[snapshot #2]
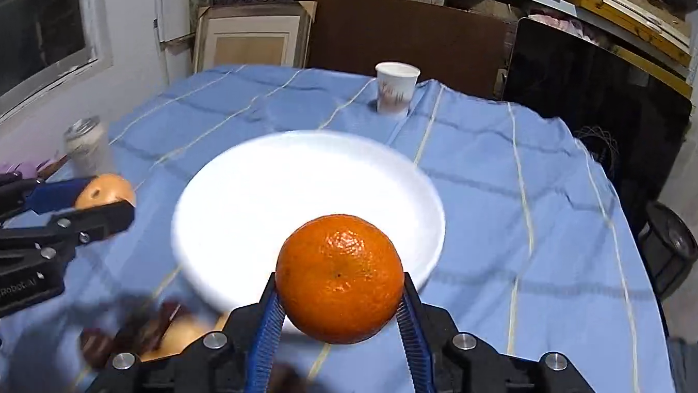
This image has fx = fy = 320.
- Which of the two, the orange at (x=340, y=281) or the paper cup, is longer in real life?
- The paper cup.
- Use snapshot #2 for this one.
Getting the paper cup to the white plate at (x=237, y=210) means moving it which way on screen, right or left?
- Left.
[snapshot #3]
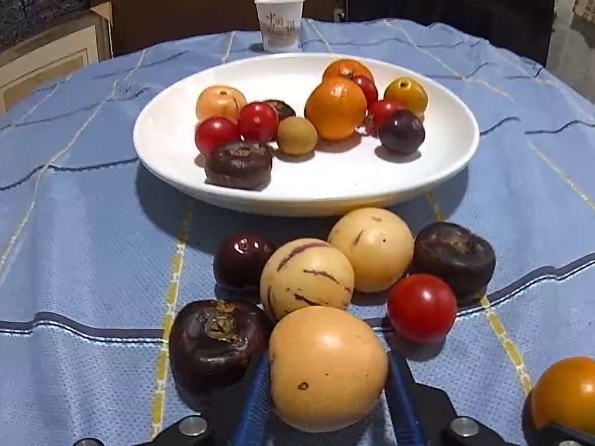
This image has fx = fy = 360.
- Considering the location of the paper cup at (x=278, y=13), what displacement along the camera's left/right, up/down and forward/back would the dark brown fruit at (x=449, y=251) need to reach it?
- 0.126 meters left, then 0.346 meters up, then 0.245 meters forward.
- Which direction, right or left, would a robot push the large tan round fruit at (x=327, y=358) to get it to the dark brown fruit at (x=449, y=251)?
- Right.
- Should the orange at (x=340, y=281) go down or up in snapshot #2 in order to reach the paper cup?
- Up.
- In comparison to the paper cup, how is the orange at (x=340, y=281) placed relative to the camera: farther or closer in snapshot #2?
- Closer.
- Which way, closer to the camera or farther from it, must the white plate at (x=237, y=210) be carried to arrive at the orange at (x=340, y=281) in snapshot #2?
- Closer.
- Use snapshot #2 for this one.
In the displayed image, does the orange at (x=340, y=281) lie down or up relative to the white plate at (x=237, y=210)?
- Down.
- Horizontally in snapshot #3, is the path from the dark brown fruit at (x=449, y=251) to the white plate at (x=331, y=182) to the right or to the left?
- Left.
